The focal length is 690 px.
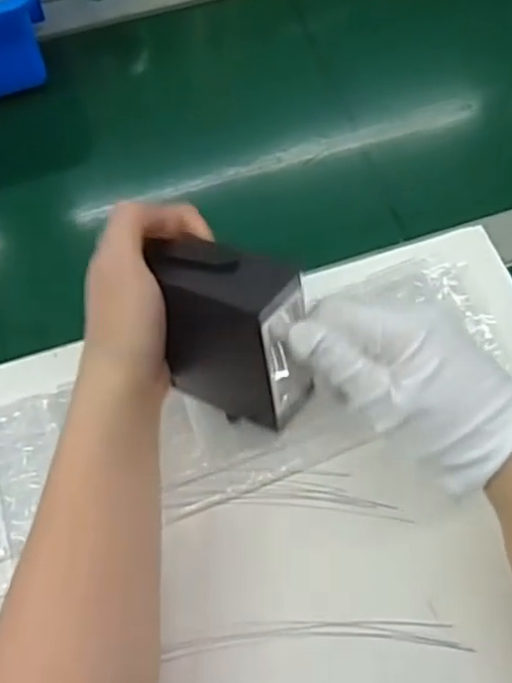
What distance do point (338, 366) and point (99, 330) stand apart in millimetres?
120

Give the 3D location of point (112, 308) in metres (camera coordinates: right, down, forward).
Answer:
(-0.071, -0.017, 0.344)

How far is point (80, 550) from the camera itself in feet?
1.154

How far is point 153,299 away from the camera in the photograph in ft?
1.148

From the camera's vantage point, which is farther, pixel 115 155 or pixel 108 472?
pixel 115 155

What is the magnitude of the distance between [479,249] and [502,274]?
2.5 cm

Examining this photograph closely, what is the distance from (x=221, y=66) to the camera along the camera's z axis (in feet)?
2.611

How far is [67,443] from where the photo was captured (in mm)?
351

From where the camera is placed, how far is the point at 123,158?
2.593 feet

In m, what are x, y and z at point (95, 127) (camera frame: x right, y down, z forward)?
(-0.176, -0.235, 0.749)

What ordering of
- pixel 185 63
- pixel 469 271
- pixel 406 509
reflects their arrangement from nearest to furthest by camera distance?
pixel 406 509 < pixel 469 271 < pixel 185 63

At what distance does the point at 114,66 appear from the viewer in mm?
726

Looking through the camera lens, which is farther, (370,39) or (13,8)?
(370,39)

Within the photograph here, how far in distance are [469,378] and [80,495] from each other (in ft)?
0.660

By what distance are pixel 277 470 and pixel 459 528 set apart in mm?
114

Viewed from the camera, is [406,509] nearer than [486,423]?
No

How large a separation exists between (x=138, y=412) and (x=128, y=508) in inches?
1.91

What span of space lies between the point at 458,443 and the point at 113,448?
170 millimetres

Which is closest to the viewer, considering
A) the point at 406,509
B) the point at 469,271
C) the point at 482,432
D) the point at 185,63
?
the point at 482,432

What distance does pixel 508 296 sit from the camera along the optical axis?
0.486 meters

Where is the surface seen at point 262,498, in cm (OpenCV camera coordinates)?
(0.5, 9.6, 44.0)

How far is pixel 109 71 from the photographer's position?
0.726 m

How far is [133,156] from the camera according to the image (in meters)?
0.796
